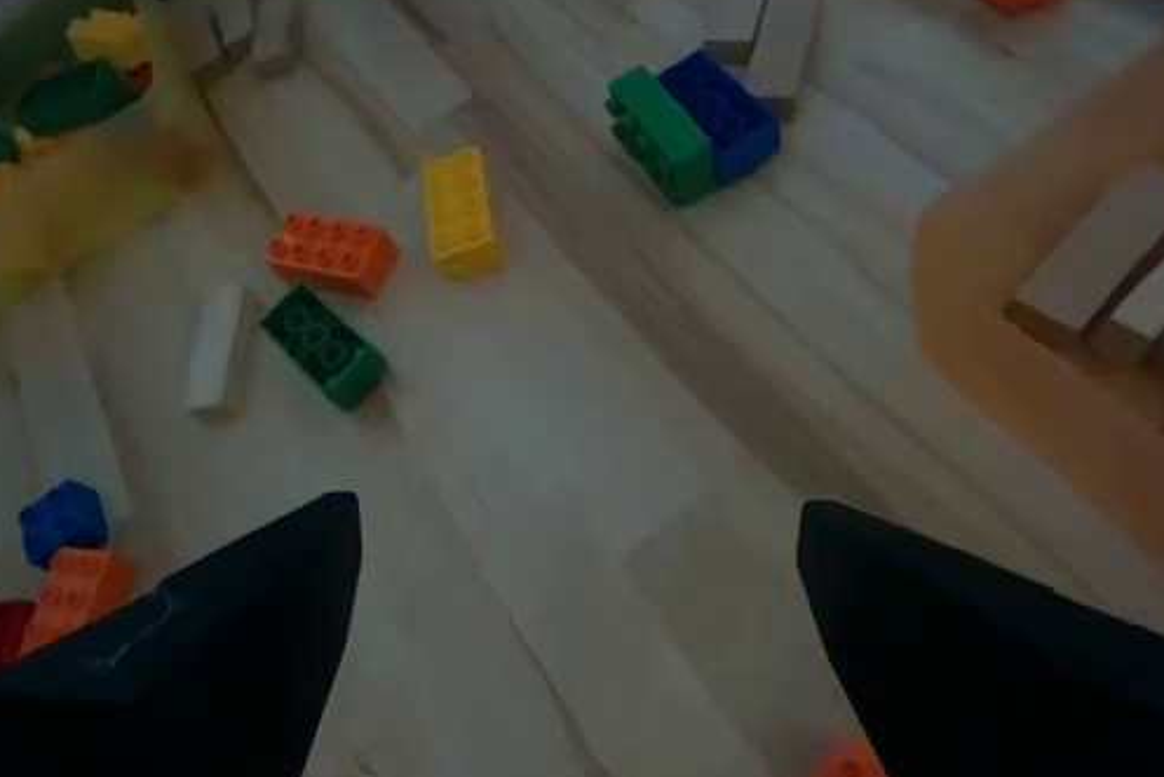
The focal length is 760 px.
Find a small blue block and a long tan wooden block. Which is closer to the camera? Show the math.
Small blue block: pixel (64, 519), depth ≈ 36.8 cm
Long tan wooden block: pixel (1090, 264), depth ≈ 27.4 cm
Depths: 27.4 < 36.8
Closer to the camera: long tan wooden block
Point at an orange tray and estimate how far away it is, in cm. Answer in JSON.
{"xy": [1101, 416], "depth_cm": 24.1}
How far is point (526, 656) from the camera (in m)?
0.293
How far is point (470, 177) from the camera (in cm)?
38.0
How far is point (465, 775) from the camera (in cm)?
28.0
